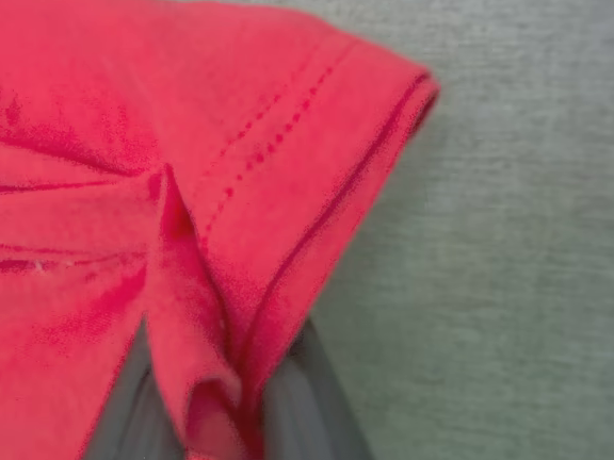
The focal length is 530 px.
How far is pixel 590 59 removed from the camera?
119 mm

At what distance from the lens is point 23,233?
0.445 feet

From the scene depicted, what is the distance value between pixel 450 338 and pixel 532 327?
17mm

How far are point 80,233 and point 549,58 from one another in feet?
0.389

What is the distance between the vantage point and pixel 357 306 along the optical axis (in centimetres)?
12.6

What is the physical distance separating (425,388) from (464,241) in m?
0.034

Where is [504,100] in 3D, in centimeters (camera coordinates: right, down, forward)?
(4.2, -2.8, 12.1)

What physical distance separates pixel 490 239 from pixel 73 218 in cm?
10.2

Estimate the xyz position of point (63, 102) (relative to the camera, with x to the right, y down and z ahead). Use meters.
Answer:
(-0.064, -0.034, 0.129)

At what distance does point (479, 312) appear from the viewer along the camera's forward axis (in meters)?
0.122

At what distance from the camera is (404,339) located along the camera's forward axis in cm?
12.4

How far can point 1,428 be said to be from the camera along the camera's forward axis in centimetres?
14.7

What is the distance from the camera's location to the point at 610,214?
118mm

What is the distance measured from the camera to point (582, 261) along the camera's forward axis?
119 mm

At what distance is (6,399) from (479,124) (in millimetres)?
149

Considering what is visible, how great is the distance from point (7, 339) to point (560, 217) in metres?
0.148

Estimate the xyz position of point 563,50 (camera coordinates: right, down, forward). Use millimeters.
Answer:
(54, -39, 119)

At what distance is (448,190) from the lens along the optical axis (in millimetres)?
122
